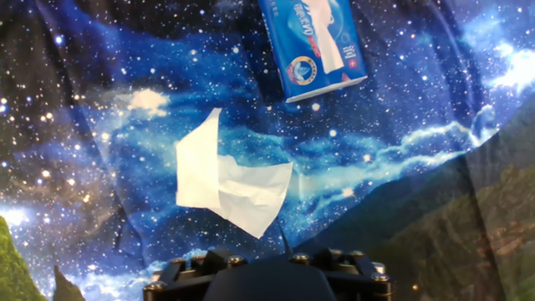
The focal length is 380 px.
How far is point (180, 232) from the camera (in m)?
0.467
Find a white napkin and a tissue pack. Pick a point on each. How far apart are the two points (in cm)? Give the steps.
White napkin: at (240, 191), depth ≈ 46.8 cm
Tissue pack: at (309, 24), depth ≈ 40.9 cm
Offset across the image ≈ 20.3 cm
Depth offset = 46.8 − 40.9 = 5.9 cm
Total distance = √(offset across the image² + depth offset²) = √(20.3² + 5.9²) = 21.1 cm
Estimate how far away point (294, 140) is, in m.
0.468
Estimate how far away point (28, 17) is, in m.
0.443
